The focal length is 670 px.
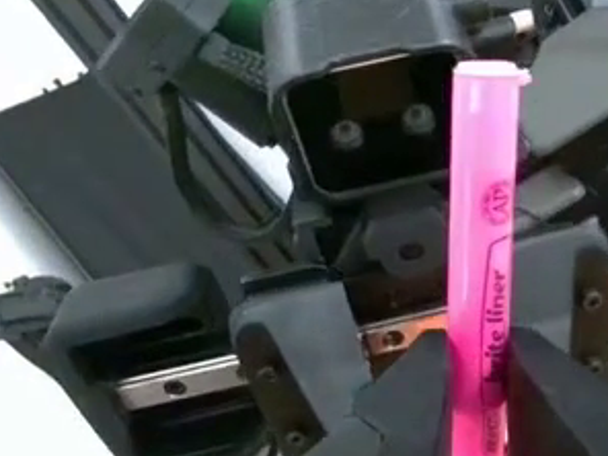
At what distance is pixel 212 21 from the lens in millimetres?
196

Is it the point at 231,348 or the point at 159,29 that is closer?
the point at 231,348

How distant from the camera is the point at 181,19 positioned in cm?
19.6

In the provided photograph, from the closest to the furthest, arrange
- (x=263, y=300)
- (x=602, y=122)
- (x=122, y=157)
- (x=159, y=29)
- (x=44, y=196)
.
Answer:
(x=263, y=300) → (x=159, y=29) → (x=602, y=122) → (x=44, y=196) → (x=122, y=157)

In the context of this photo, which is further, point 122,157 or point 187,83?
point 122,157

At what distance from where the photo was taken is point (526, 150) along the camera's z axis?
0.96m

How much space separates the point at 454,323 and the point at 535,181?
0.96m

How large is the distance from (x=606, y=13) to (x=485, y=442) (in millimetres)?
1374

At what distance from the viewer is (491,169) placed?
93 millimetres

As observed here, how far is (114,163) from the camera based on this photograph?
3.25m

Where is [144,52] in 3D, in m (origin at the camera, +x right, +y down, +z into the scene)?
(-0.045, -0.051, 0.206)

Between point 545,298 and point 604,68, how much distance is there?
0.98m

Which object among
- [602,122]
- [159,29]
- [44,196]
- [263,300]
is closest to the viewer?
[263,300]

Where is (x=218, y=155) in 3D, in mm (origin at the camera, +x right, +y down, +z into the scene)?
(-59, -53, 505)

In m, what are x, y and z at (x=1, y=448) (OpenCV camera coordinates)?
(-1.276, 0.951, 3.086)

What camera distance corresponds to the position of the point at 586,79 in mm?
1016

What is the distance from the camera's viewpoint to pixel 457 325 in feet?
0.33

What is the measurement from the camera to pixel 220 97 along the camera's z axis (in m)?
0.21

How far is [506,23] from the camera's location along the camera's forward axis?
151mm

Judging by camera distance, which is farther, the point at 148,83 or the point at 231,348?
the point at 148,83

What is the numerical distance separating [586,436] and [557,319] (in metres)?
0.09

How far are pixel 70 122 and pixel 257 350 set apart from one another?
3.28 meters

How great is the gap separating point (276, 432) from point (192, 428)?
0.94 inches
